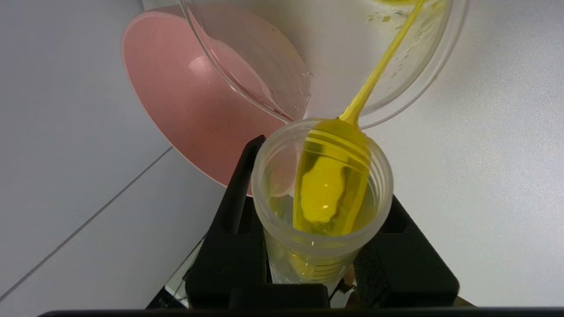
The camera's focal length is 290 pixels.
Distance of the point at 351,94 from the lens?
218 mm.
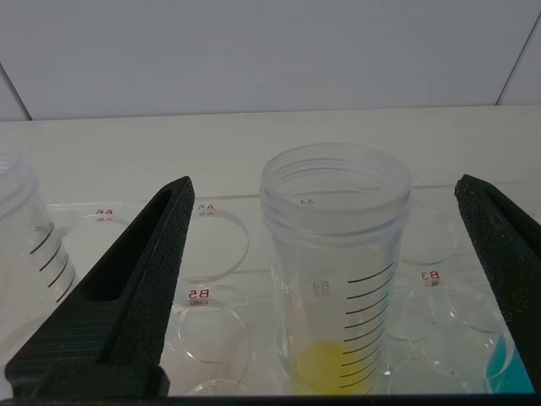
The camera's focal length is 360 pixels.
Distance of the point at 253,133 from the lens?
282 mm.
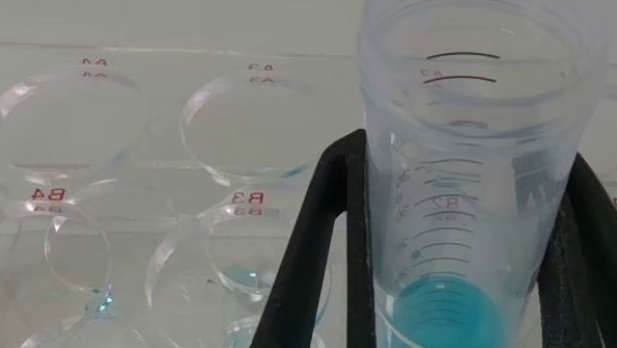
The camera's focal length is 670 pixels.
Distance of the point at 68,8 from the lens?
279 mm.
